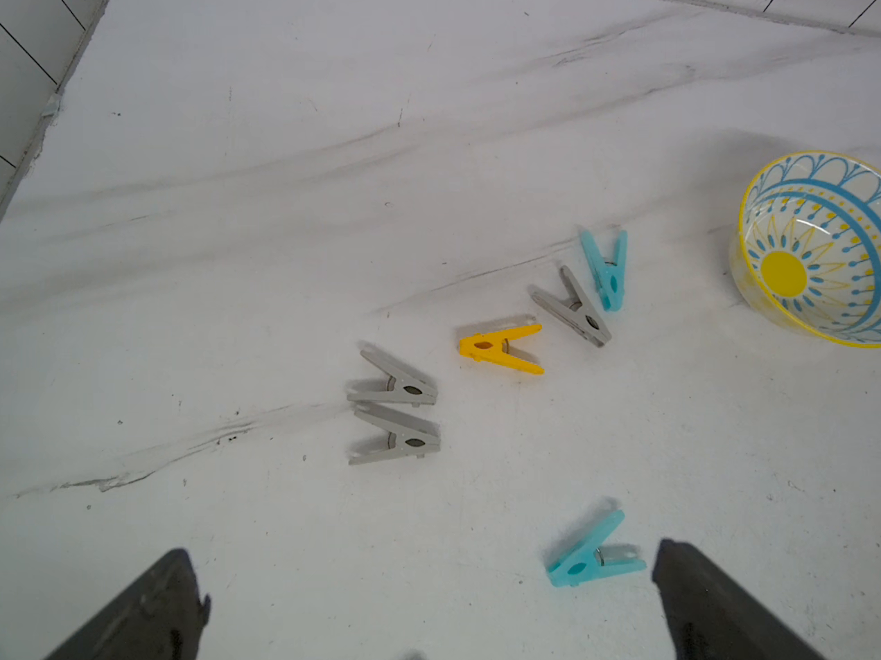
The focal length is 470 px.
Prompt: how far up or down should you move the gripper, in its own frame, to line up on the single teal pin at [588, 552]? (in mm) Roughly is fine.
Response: down 152

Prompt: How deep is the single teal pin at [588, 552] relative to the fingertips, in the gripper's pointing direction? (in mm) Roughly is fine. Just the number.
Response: 114

